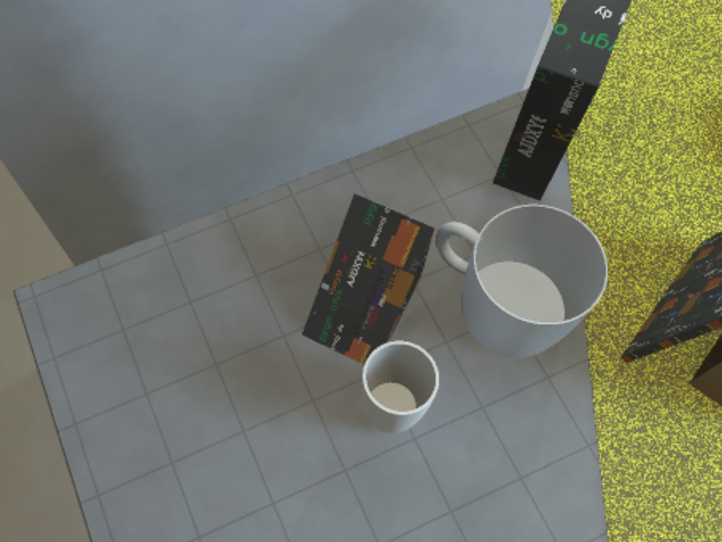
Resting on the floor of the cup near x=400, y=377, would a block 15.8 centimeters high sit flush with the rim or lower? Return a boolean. False
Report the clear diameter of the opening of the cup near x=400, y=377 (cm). 4.6
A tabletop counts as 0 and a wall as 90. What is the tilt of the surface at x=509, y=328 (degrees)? 89
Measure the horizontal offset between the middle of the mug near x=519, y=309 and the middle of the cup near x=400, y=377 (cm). 12.5
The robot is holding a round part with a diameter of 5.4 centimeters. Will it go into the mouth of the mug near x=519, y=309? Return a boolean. True
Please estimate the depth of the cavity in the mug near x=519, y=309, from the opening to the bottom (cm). 8.3
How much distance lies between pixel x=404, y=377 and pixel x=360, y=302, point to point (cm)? 6.4
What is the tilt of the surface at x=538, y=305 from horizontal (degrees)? 0
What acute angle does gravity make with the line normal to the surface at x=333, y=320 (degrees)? 45
